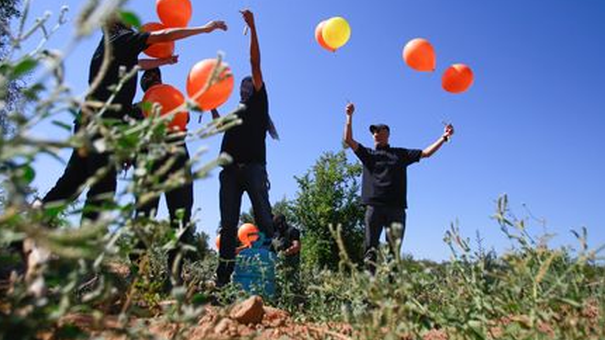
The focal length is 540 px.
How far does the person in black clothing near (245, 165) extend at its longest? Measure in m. 2.02
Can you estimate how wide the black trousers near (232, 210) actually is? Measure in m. 0.41
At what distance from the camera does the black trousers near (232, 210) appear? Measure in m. 4.02
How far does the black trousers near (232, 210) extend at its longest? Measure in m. 0.93
